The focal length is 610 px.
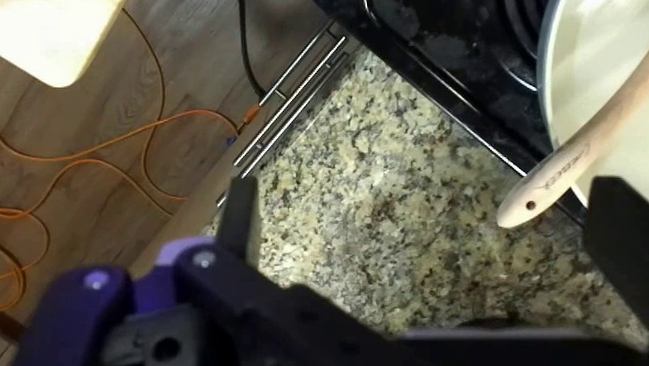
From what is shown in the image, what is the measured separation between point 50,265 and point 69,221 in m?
0.138

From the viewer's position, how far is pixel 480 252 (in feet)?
1.805

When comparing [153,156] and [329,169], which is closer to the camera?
[329,169]

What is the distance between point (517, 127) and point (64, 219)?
1.324m

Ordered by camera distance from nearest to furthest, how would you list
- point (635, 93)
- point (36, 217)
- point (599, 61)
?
point (635, 93)
point (599, 61)
point (36, 217)

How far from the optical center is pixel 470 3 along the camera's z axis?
0.418 meters

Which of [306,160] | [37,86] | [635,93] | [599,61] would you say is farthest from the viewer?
[37,86]

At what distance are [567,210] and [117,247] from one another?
128.8 cm

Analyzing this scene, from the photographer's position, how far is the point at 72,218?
150.6 centimetres

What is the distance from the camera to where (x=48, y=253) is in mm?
1539

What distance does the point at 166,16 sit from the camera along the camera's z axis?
52.45 inches

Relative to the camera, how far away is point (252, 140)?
22.89 inches

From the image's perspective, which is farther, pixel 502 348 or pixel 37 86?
pixel 37 86

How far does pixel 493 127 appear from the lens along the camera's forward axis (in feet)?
1.459

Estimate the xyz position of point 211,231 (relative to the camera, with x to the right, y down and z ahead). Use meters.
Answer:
(-0.102, 0.043, 0.547)

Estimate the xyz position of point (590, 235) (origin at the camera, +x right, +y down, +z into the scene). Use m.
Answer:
(0.070, 0.014, 0.163)

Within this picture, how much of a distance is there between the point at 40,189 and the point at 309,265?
1.146m

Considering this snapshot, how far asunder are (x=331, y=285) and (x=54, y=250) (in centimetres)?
119.5

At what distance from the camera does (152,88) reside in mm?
1387

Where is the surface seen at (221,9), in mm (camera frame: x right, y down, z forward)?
(-231, -388, 1329)

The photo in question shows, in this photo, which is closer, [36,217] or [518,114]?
[518,114]

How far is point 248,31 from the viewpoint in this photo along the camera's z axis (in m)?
1.329

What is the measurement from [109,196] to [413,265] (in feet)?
3.645
